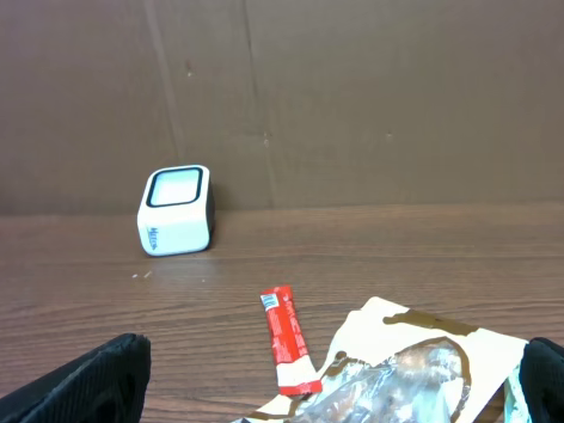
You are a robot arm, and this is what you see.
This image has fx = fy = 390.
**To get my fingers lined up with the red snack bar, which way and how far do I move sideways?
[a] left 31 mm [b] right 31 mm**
[a] left 31 mm

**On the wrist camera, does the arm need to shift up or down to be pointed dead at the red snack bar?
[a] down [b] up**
[a] down

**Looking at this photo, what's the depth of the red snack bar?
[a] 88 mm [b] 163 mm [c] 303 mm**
[c] 303 mm

